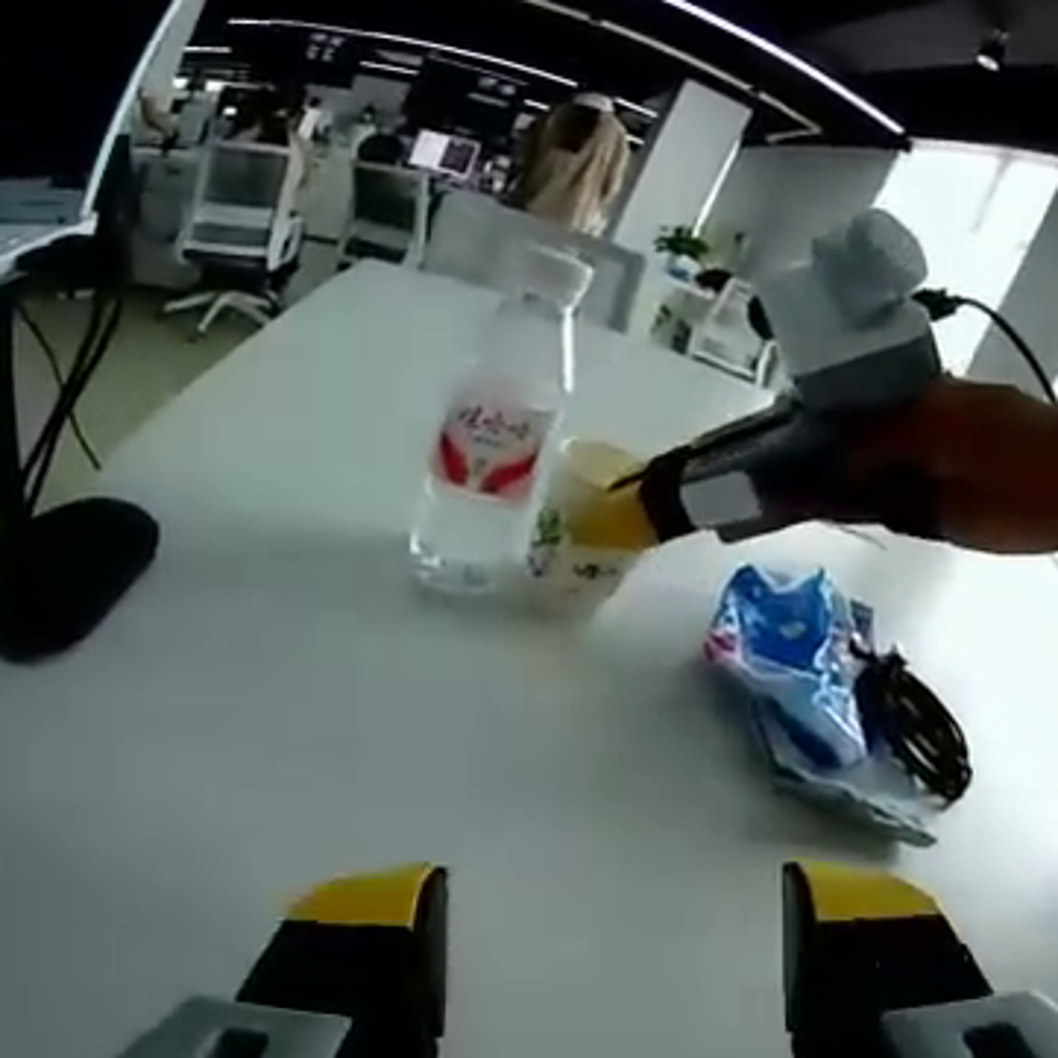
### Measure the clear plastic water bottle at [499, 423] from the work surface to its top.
It stands 6.5 in high.

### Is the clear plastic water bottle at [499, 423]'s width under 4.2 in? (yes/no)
Yes.

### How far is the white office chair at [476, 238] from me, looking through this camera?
39.8 in or so.

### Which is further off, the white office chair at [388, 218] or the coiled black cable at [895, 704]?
The more distant is the white office chair.

